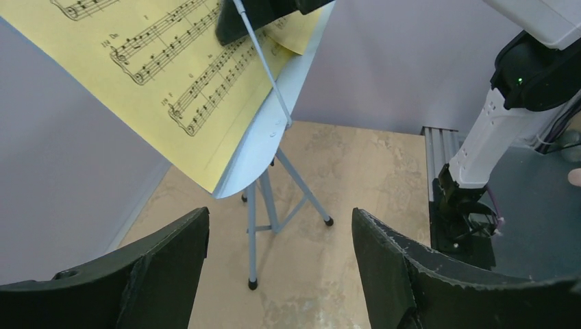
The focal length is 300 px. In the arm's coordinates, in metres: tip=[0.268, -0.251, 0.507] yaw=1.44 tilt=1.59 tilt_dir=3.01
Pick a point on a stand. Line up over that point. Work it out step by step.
Stand: at (252, 226)
Going straight down, the gripper lands: below the picture
Offset right in the picture: about -0.091 m
Offset up in the picture: about 0.191 m
Picture right, in the arm's axes = (cos(yaw), sin(yaw)) = (cos(1.44), sin(1.44)) = (0.130, 0.991)
Picture up, in the arm's axes = (-sin(yaw), cos(yaw)) = (-0.991, 0.130)
Move = offset right * picture right + offset up * picture up = -0.091 * (0.130, 0.991) + 0.191 * (-0.991, 0.130) = (-0.201, -0.065) m
New position = tip + move = (0.268, -0.251) + (-0.201, -0.065) = (0.067, -0.316) m
Length of the move = sqrt((-0.201)^2 + (-0.065)^2) = 0.211 m
Lined up before the move (within 0.02 m)? 0.211 >= 0.02, so no
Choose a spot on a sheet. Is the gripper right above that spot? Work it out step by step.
Sheet: at (137, 62)
Going straight down, the gripper lands: below the picture
Offset right in the picture: about -0.082 m
Offset up in the picture: about 0.081 m
Picture right, in the arm's axes = (cos(yaw), sin(yaw)) = (cos(1.44), sin(1.44)) = (0.130, 0.991)
Picture up, in the arm's axes = (-sin(yaw), cos(yaw)) = (-0.991, 0.130)
Move = offset right * picture right + offset up * picture up = -0.082 * (0.130, 0.991) + 0.081 * (-0.991, 0.130) = (-0.091, -0.071) m
New position = tip + move = (0.268, -0.251) + (-0.091, -0.071) = (0.177, -0.322) m
Length of the move = sqrt((-0.091)^2 + (-0.071)^2) = 0.115 m
Lined up (within 0.02 m)? 0.115 >= 0.02, so no
